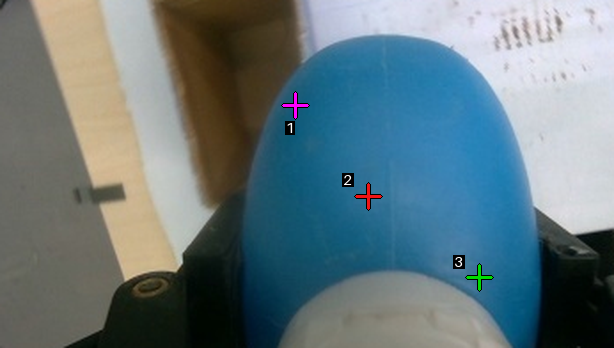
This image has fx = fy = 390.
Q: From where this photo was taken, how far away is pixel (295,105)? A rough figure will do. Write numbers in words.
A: Eighty-one millimetres
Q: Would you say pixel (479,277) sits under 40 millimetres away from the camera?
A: No
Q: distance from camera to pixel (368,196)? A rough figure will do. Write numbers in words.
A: Sixty-eight millimetres
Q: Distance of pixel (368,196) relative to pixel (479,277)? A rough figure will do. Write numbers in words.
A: Twenty-four millimetres
